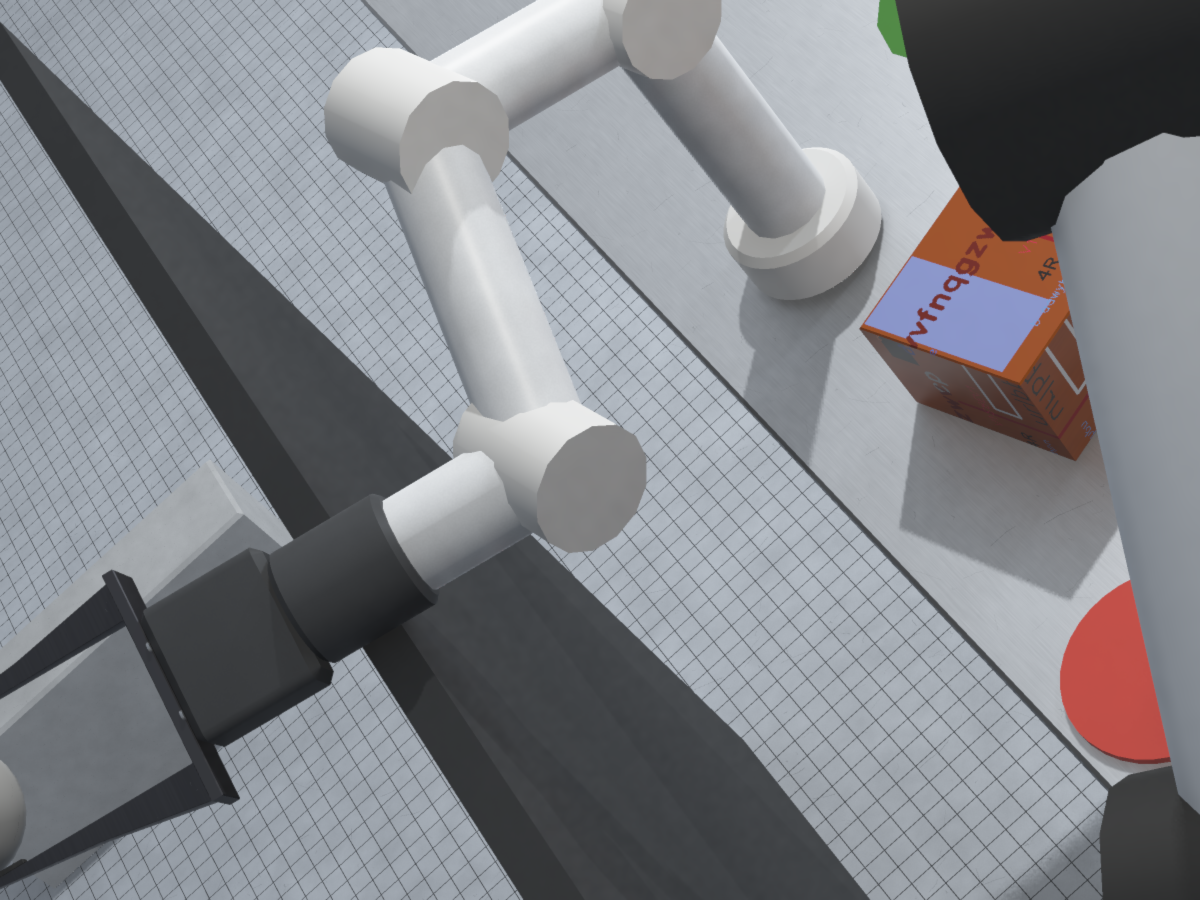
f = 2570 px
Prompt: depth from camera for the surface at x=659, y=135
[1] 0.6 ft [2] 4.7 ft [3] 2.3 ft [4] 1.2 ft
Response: 2

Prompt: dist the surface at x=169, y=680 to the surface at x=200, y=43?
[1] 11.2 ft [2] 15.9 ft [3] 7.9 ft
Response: 3

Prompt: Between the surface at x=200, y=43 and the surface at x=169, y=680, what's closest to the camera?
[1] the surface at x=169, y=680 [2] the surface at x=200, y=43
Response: 1

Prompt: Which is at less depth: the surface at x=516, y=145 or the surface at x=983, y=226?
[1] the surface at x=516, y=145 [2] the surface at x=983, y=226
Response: 2

